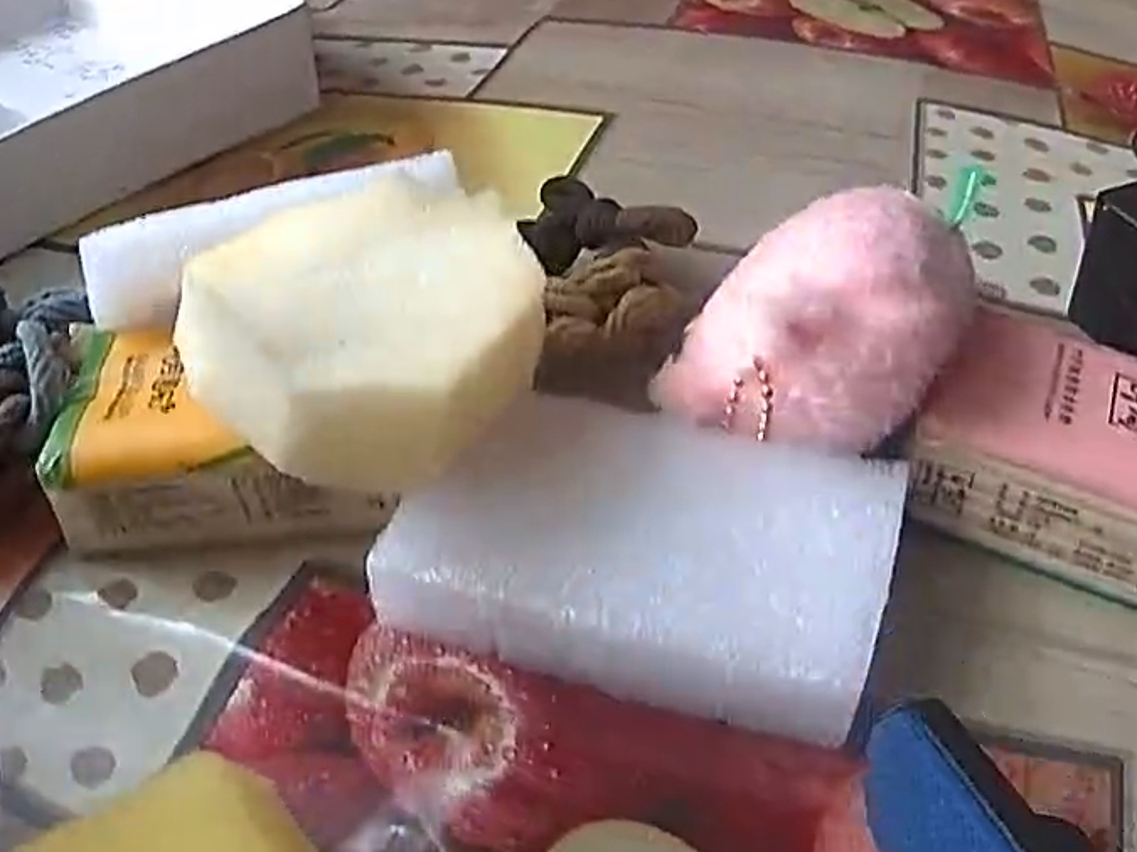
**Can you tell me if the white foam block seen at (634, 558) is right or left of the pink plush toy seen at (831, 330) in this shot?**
left

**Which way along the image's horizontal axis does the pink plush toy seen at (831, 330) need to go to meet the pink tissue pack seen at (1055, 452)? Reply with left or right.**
right

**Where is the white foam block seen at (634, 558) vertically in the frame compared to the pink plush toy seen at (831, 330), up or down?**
down

